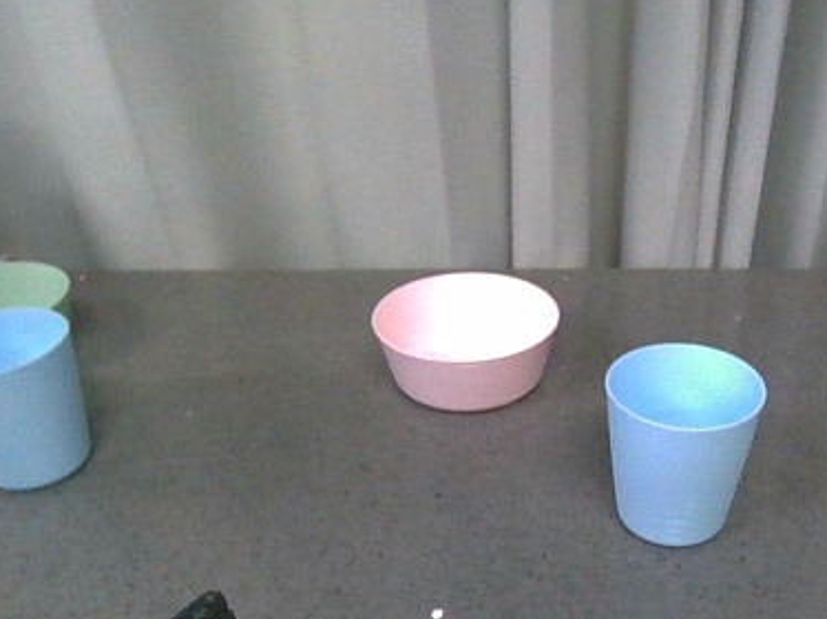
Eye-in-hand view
> Would the cup be cut away before the middle if you cropped the photo bit by bit from its left side? Format: JSON
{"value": "no"}
> To retreat from the cup, should a gripper at the image's centre head right or left in the picture? Format: JSON
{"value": "left"}
